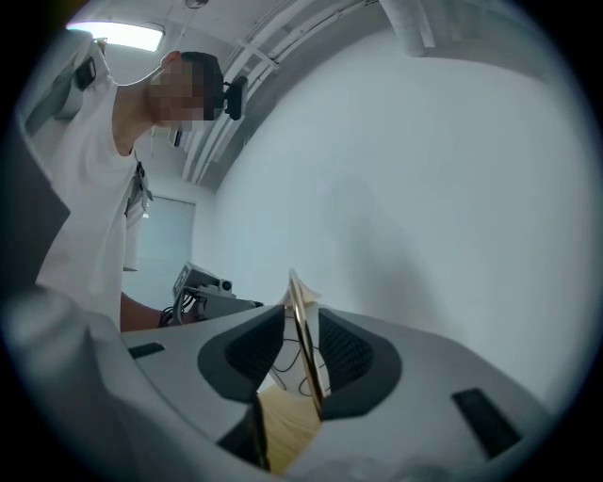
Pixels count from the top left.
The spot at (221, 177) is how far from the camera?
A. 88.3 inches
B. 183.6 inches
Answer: A
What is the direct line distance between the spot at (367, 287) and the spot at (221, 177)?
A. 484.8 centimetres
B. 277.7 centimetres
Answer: B
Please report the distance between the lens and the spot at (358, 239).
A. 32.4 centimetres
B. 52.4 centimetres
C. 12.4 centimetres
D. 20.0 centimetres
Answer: B
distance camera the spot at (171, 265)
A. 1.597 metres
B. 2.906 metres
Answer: A
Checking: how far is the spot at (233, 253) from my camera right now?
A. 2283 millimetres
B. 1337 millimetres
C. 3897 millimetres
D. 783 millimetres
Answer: B
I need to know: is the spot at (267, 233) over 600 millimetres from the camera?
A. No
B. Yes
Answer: B
